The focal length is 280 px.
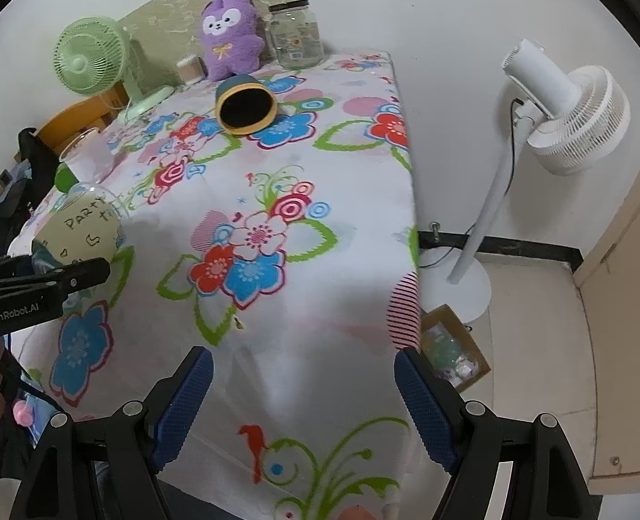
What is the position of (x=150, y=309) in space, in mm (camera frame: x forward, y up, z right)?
(167, -33, -116)

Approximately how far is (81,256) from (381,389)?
204mm

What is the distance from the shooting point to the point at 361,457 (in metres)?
0.103

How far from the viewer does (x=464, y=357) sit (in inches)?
26.52

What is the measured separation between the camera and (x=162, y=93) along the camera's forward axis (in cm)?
52.9

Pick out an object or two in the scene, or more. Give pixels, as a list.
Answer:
- white floor fan [570, 117]

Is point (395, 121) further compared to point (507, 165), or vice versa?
point (507, 165)

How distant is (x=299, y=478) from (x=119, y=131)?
707 mm

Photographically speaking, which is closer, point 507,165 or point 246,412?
point 246,412

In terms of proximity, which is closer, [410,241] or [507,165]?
[410,241]

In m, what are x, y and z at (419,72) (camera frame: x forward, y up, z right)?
(0.517, 0.435, 0.235)

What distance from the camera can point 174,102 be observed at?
47.7cm

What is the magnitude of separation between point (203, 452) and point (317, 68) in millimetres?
546

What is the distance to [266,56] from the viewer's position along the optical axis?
494 millimetres

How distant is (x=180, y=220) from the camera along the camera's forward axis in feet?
0.709

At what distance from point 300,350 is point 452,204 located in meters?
0.835

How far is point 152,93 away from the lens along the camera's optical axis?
540 millimetres

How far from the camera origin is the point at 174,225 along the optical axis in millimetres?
214
